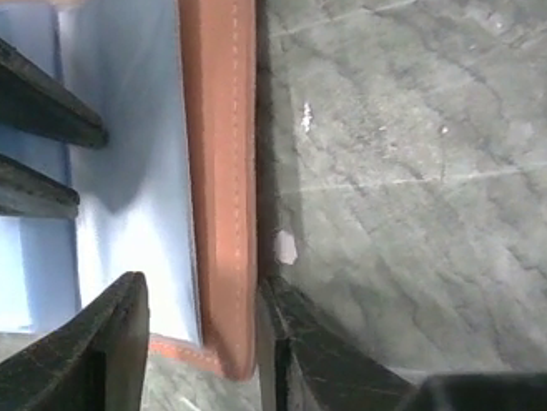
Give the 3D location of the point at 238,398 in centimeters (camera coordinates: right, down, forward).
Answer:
(-0.9, 4.9, 16.5)

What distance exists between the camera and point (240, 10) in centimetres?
14.5

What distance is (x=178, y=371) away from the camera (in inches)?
6.98

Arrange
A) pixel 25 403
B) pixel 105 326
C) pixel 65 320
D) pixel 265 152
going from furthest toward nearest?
1. pixel 65 320
2. pixel 265 152
3. pixel 105 326
4. pixel 25 403

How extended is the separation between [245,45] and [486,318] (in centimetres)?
7.6

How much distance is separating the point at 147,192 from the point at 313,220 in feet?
0.16

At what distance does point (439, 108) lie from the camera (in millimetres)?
124

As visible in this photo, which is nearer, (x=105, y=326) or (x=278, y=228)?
(x=105, y=326)

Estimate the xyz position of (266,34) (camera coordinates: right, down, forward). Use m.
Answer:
(-0.002, -0.038, 0.146)

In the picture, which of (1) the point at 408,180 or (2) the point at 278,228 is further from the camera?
(2) the point at 278,228

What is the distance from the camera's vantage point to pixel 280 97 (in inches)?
5.75

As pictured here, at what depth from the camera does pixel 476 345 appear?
126mm

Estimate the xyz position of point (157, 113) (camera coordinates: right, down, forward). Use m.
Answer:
(-0.029, -0.023, 0.162)

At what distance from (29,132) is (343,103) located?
0.10 meters

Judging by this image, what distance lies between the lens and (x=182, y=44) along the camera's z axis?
0.16 meters

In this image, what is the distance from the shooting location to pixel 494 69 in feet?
0.39

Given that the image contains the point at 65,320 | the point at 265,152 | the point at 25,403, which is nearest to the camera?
the point at 25,403

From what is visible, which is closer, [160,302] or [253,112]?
[253,112]

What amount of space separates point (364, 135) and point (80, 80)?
0.09 m

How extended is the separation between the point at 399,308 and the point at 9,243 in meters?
0.11

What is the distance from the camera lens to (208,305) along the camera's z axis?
0.16m

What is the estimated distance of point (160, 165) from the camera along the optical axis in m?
0.16

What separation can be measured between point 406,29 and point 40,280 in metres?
0.12
